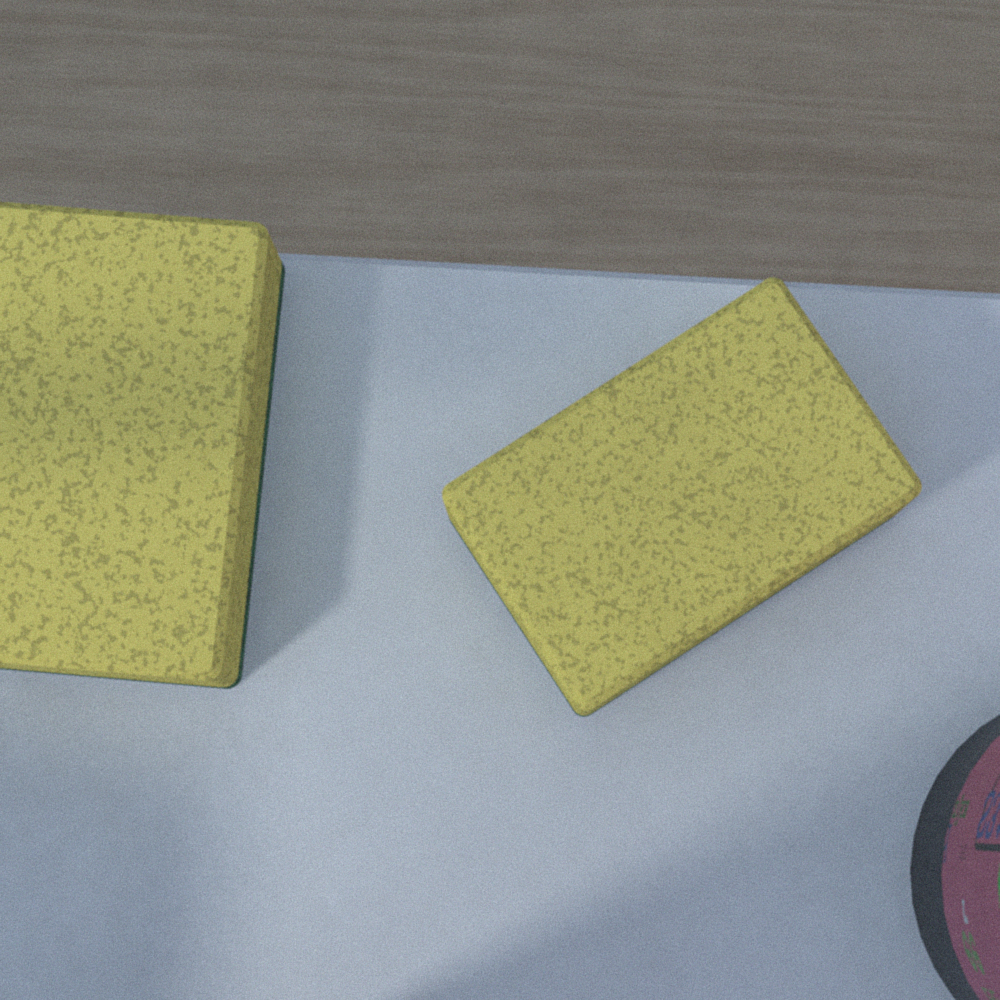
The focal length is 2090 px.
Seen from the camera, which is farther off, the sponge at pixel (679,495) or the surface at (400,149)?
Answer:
the surface at (400,149)
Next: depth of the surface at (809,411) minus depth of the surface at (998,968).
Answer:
approximately 6.4 cm
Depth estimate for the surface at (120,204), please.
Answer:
approximately 120.3 cm
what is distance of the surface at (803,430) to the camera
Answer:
approximately 46.4 cm
